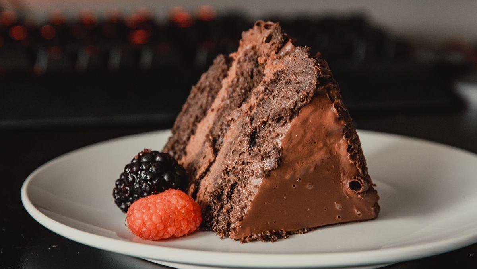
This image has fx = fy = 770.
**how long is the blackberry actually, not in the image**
About 1.1 in.

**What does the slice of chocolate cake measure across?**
About 2.7 in.

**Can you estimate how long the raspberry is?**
About 1.0 in.

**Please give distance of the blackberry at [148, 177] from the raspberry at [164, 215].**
About 1.1 in.

